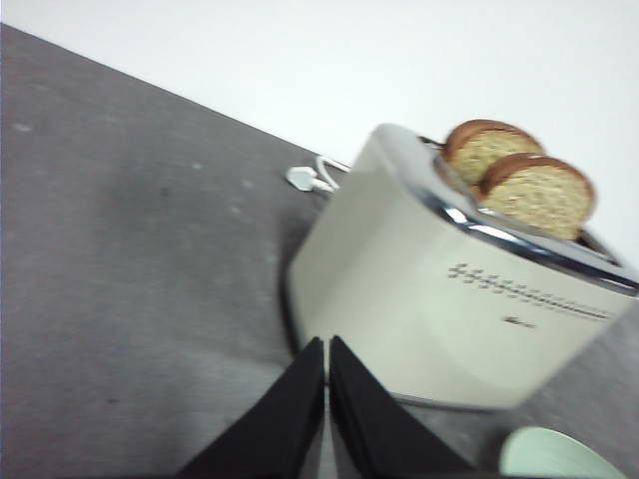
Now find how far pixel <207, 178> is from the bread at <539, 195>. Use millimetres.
Roughly 369 millimetres

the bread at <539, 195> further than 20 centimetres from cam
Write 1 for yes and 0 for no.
1

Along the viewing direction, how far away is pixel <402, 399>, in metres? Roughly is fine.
Roughly 0.38 metres

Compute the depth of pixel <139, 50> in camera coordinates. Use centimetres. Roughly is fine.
Roughly 65 centimetres

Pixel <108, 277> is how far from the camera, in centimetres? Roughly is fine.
Roughly 35 centimetres

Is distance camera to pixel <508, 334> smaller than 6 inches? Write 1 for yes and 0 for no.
0

